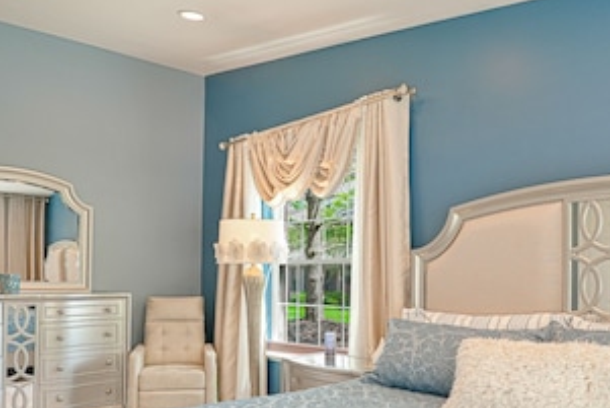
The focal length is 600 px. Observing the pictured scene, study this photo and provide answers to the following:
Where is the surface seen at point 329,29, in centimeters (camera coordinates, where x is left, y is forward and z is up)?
(-16, 400, 110)

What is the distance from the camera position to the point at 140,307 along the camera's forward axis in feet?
15.9

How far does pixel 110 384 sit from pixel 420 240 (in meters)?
2.54

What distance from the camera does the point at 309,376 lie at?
3355 millimetres

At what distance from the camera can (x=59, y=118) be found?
457 cm

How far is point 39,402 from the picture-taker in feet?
13.2

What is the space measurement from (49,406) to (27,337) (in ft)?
1.66

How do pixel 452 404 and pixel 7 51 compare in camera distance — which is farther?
pixel 7 51

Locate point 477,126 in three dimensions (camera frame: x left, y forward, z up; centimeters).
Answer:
(-98, 345, 42)

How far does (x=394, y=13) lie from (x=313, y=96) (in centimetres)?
90

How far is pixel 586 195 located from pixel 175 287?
3382 mm

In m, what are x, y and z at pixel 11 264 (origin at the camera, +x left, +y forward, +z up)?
(2.07, 4.26, -0.45)

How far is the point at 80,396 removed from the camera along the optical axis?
13.8 ft

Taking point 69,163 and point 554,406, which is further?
point 69,163

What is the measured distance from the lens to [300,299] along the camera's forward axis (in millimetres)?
4487

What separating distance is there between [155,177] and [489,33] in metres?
2.85

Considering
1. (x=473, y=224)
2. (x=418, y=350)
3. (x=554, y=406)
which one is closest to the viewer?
(x=554, y=406)

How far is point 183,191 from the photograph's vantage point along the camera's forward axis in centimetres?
517

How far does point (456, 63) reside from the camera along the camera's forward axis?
3590 mm

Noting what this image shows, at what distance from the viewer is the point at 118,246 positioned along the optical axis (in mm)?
4778

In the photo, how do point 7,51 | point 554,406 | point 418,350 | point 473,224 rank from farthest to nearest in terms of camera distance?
point 7,51 → point 473,224 → point 418,350 → point 554,406

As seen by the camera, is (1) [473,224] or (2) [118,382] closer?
(1) [473,224]

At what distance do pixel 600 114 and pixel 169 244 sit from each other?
3.41m
